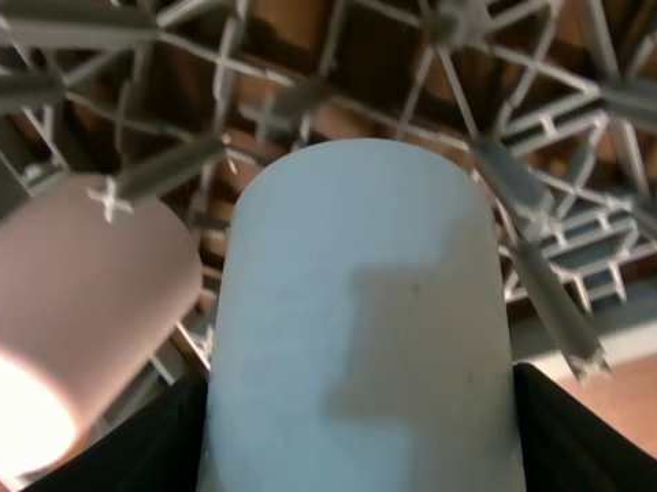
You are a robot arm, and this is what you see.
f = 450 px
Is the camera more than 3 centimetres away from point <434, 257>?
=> Yes
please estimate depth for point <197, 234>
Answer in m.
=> 0.212
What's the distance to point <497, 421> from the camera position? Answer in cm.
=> 7.7
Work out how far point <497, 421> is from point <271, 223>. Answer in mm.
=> 56
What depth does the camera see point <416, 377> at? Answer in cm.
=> 7.2
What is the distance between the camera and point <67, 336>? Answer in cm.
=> 12.6
